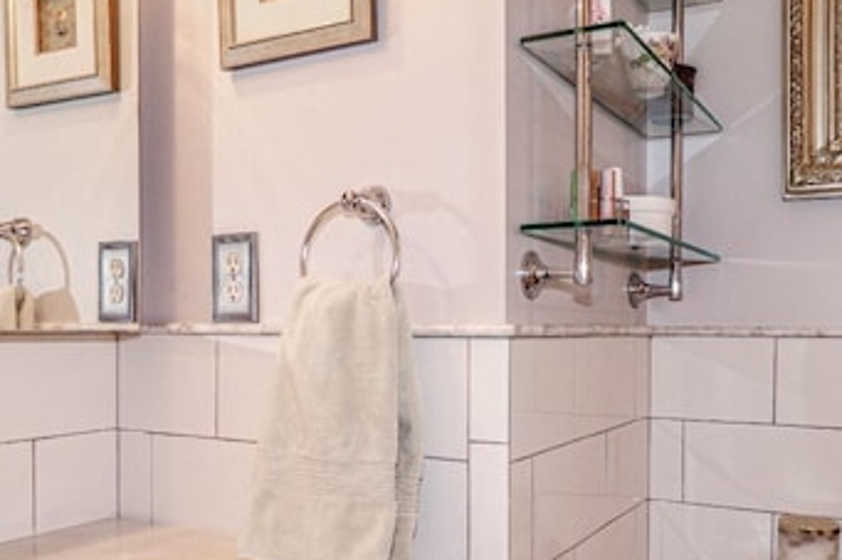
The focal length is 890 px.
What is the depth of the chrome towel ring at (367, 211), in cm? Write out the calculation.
Edges: (299, 247), (401, 247)
Physical size ≈ 13.6 cm
Size in the image = 401 − 299 = 102 px
Depth = focal length × physical size ÷ size in the image = 890 × 13.6 ÷ 102 = 118.7 cm
